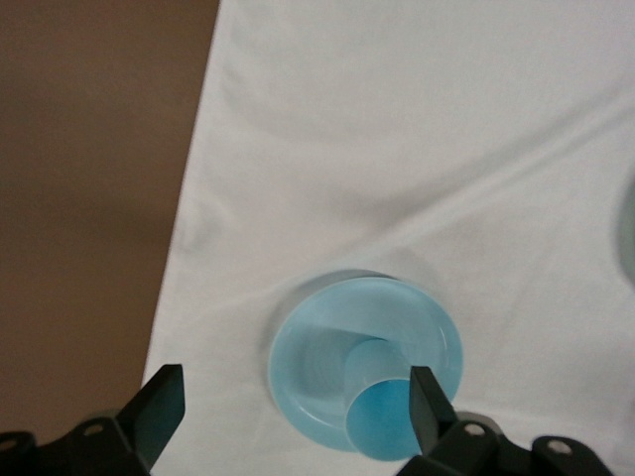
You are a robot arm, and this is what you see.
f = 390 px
Starting from the current fingertip position, how should the arm move in the gripper frame to reach the cup at (381, 416)?
Right by 6.4 cm, down by 10.7 cm, forward by 16.4 cm.
